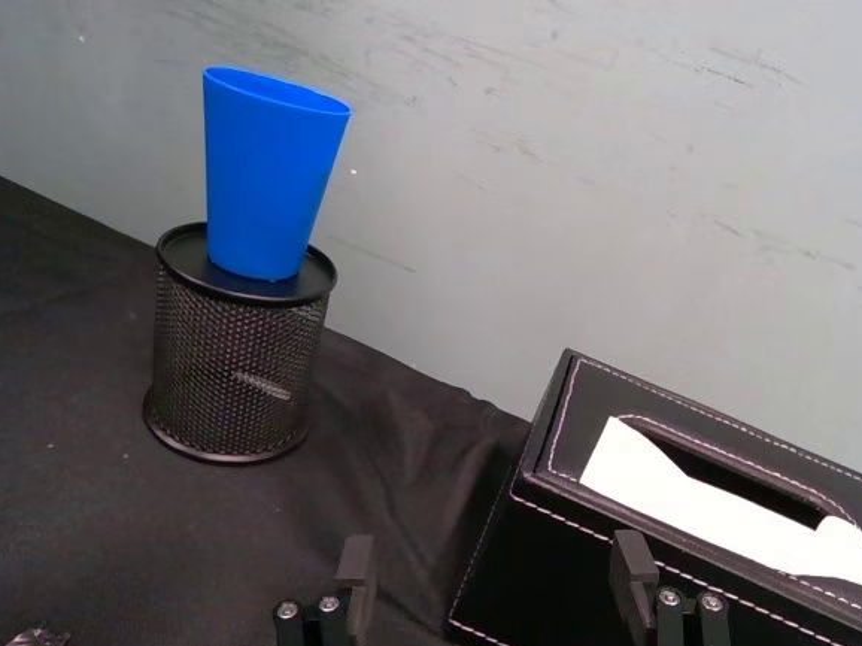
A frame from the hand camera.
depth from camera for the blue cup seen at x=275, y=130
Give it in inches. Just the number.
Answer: 9.2
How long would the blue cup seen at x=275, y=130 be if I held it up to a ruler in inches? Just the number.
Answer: 3.7
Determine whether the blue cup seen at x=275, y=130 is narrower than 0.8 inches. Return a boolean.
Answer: False
